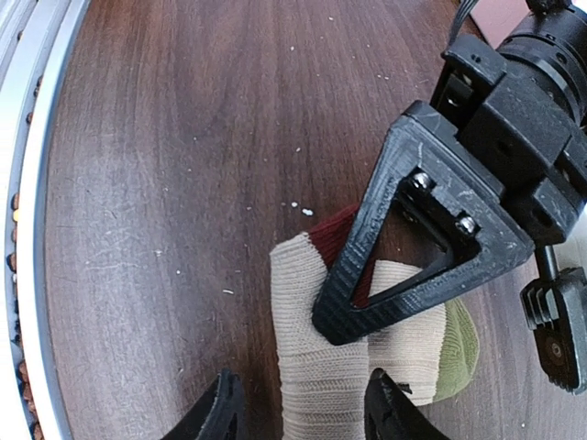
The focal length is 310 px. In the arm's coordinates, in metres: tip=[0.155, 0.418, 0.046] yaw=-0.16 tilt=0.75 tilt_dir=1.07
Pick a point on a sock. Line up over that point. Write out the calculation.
Sock: at (428, 352)
Going straight down, the gripper lands at: (292, 376)
Error right in the picture ~ 0.071 m
Error up in the picture ~ 0.000 m
Picture right, in the arm's axes = (cos(yaw), sin(yaw)) = (cos(-0.16), sin(-0.16)) = (0.987, -0.159)
Picture up, in the arm's axes = (-sin(yaw), cos(yaw)) = (0.159, 0.987)
Move = error right * picture right + error up * picture up = 0.071 * (0.987, -0.159) + 0.000 * (0.159, 0.987) = (0.070, -0.011) m
Target = tip + move = (0.155, 0.418) + (0.070, -0.011) = (0.225, 0.407) m
Length of the move = sqrt(0.070**2 + (-0.011)**2) = 0.071 m
Lined up already (within 0.02 m)? 0.071 >= 0.02, so no
